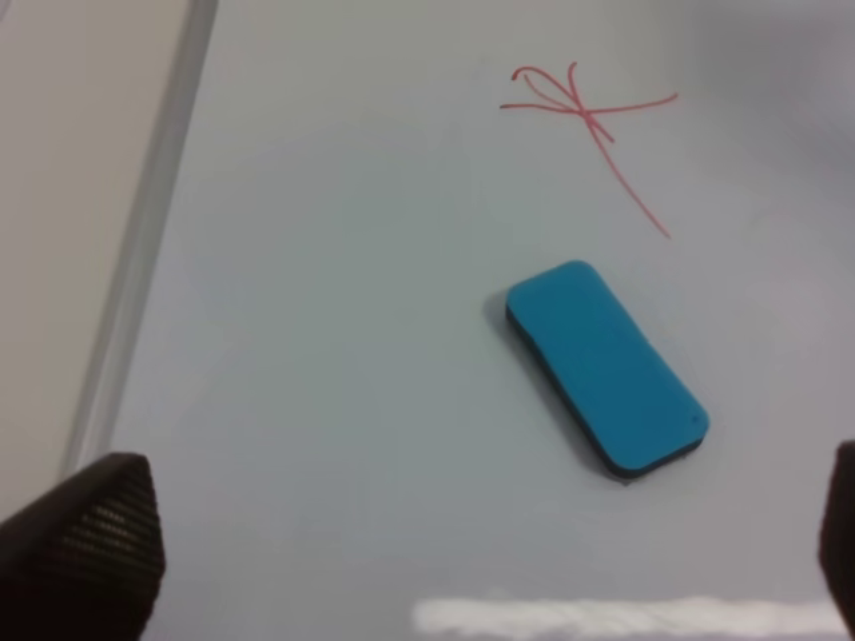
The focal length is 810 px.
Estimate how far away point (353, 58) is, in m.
0.48
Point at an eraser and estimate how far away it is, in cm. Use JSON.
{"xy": [608, 365], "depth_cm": 37.0}
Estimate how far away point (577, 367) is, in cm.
37.0
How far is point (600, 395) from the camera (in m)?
0.36
